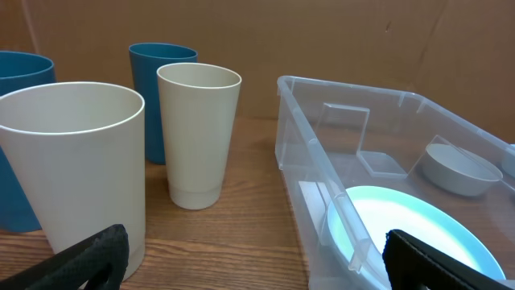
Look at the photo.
Question: How far sideways must you move the gripper to be aligned with the dark blue cup near (26, 68)? No need to be exact.
Answer: Left 9 inches.

Question: Along the line the hand is pointing, how far ahead of the fingertips does the dark blue cup near (26, 68) lie? No need to be exact.
Answer: 8 inches.

Question: wrist camera: gripper needs up or down to point at the dark blue cup near (26, 68)?
Answer: Up.

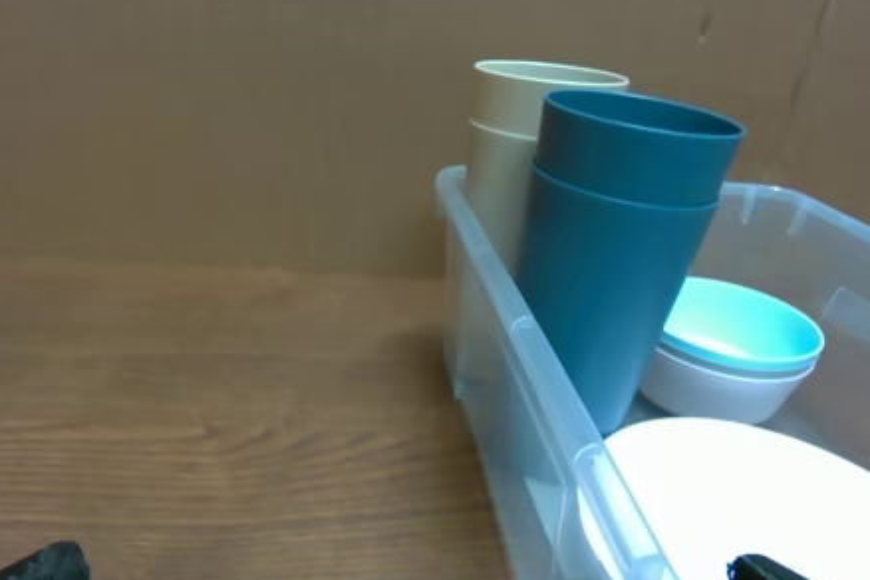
Question: How far sideways must you move the gripper to be aligned with the light blue bowl near (733, 326)? No need to be exact.
Answer: Right 9 inches.

Question: Along the line the hand is pointing, how far ahead of the fingertips does the dark blue cup near (640, 147) lie? No need to be exact.
Answer: 8 inches.

Question: wrist camera: gripper needs up or down to point at the dark blue cup near (640, 147)?
Answer: Up.

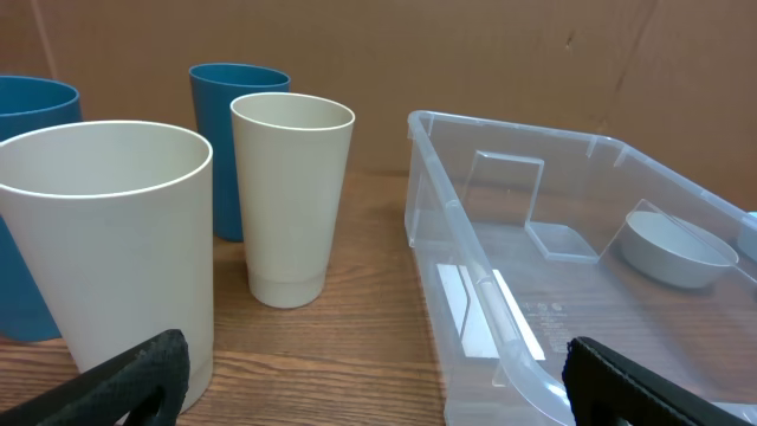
Question: How far sideways must you move the gripper to be aligned with the white bowl near (684, 259)? No need to be exact.
Answer: Right 12 inches.

Question: Along the line the hand is pointing, how far ahead of the fingertips does the white bowl near (684, 259) lie? No need to be exact.
Answer: 10 inches.

Question: wrist camera: gripper needs up or down to point at the dark blue cup near (38, 99)?
Answer: Up.

